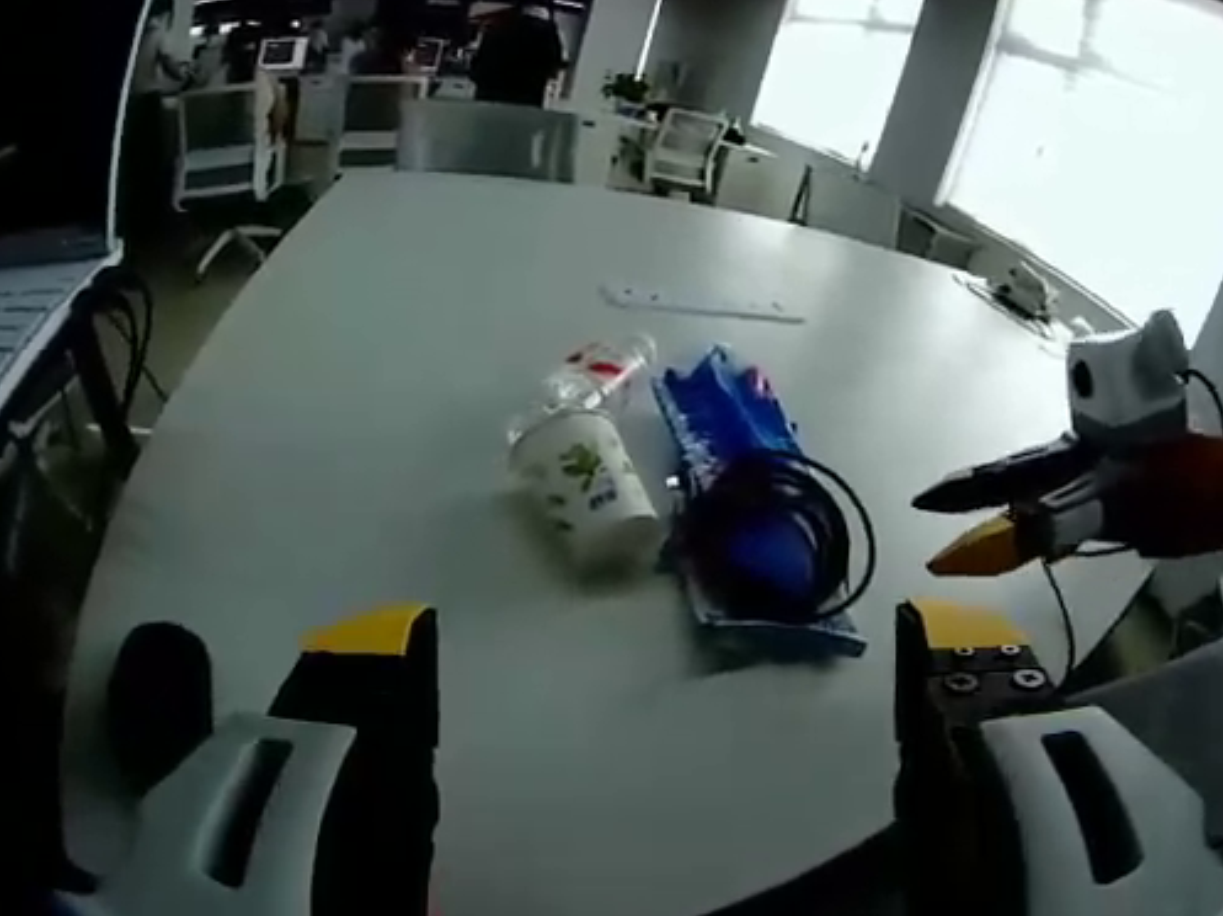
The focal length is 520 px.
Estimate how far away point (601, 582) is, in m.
0.288
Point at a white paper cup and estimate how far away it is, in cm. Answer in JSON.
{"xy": [572, 464], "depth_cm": 28.9}
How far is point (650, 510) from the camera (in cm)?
28.4
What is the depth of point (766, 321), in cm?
68.4
